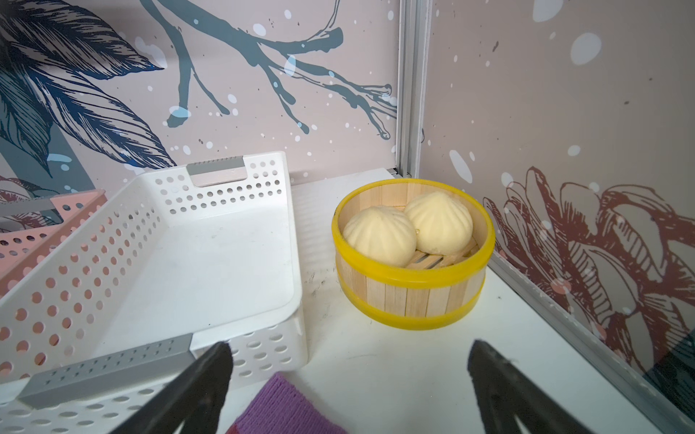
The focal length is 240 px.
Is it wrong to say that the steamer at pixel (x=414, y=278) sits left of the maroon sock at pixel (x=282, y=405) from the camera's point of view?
yes
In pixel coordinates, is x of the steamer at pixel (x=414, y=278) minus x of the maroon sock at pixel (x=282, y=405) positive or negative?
positive
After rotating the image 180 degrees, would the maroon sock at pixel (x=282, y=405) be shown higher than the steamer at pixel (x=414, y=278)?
yes
